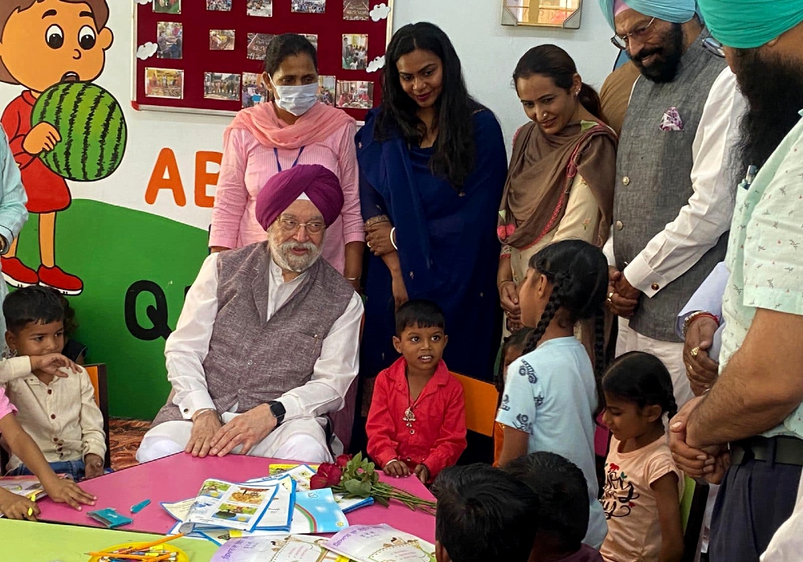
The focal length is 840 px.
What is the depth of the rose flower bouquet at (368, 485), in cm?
204.8
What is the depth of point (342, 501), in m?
2.102
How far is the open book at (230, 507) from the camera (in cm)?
193.9
